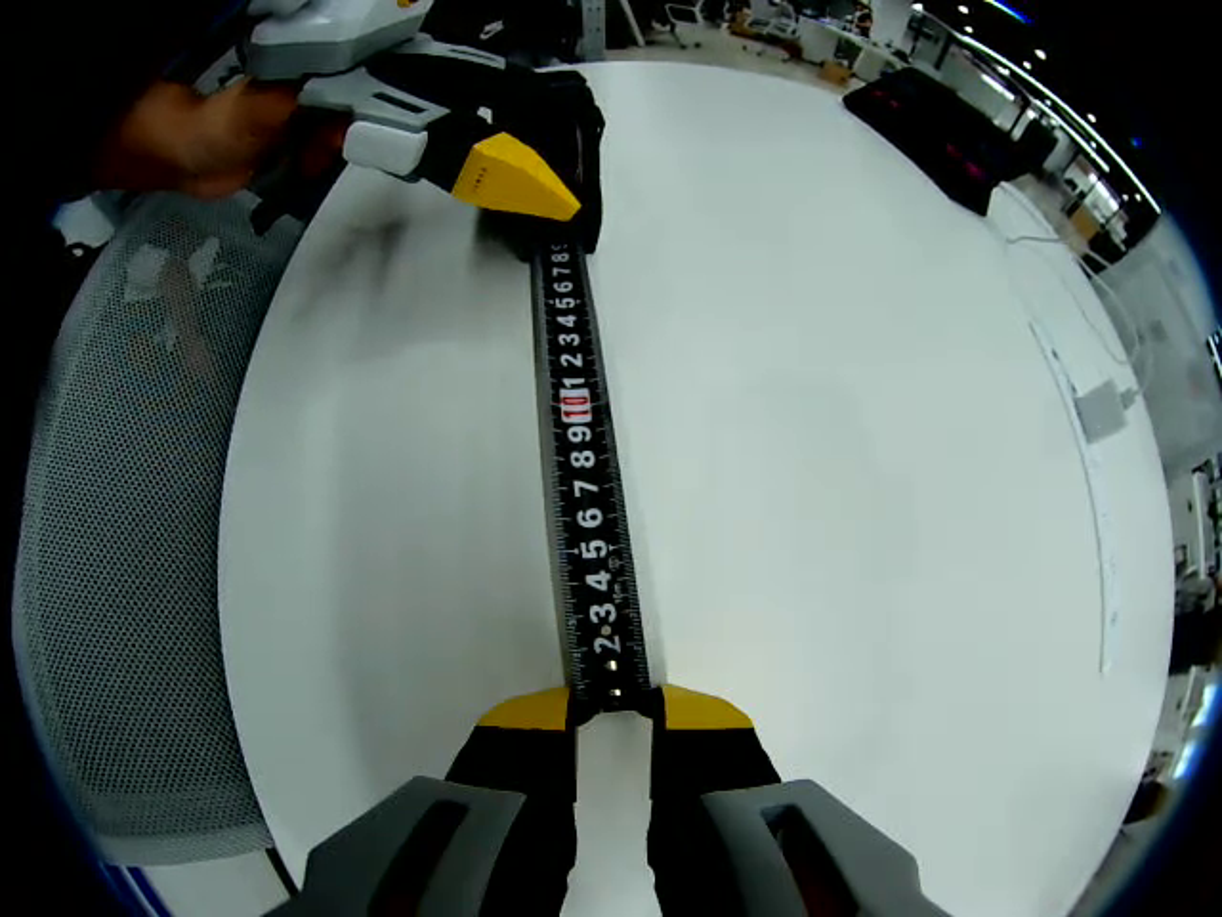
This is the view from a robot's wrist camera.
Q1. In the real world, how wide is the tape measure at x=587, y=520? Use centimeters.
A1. 2.3

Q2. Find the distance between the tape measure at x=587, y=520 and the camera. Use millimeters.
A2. 121

